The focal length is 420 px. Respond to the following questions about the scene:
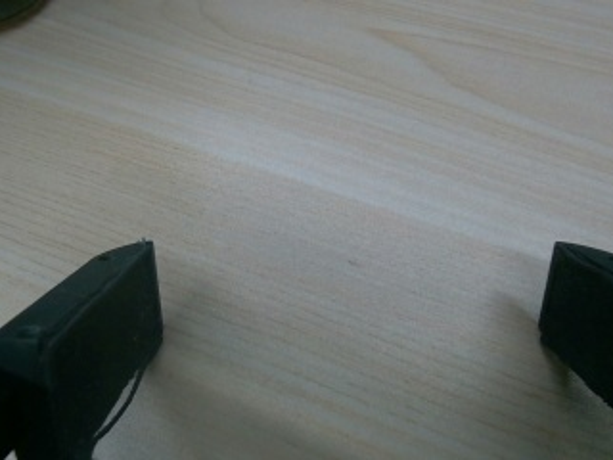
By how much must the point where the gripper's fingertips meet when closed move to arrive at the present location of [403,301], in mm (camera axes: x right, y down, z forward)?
(14, 9, -11)

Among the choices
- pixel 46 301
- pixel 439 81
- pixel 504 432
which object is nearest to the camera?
pixel 46 301

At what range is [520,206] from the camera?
0.374ft

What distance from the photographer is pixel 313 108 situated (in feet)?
0.431

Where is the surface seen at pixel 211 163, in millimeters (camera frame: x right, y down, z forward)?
(-28, -19, 122)

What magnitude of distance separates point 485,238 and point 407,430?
0.172 ft

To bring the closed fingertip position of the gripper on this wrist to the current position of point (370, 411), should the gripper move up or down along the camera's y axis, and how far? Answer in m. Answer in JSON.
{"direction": "down", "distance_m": 0.031}

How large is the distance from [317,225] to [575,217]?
71 mm

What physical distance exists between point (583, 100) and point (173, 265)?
0.446ft

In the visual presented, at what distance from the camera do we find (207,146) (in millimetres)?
125

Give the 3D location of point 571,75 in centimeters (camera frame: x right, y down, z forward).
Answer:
(8.9, -5.2, 13.8)

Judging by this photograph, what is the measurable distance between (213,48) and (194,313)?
94mm

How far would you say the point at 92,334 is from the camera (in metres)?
0.060

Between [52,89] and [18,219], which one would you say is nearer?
[18,219]

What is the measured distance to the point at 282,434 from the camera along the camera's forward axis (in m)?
0.088

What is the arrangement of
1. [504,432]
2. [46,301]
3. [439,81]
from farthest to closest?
[439,81]
[504,432]
[46,301]

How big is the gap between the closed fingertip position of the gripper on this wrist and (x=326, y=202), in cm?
1.7

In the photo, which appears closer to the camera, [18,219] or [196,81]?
[18,219]

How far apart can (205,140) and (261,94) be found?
0.025 meters

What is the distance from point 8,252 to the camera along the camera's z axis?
109mm

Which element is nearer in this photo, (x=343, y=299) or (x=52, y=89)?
(x=343, y=299)

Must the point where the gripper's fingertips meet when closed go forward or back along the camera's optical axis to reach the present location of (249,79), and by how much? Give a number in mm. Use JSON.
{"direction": "forward", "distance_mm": 25}

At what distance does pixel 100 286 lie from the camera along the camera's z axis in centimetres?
6.4

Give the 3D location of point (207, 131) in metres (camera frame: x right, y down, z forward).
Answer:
(-0.030, -0.030, 0.127)

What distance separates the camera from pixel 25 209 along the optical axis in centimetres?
11.5

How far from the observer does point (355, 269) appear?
0.106 metres
